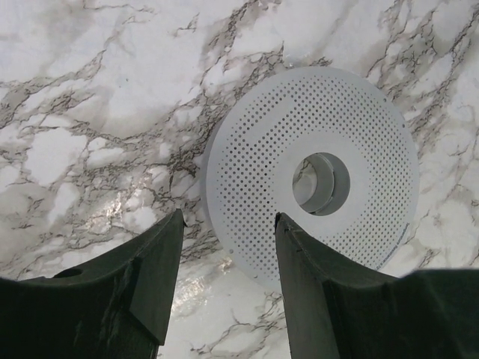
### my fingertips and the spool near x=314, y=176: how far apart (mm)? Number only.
193

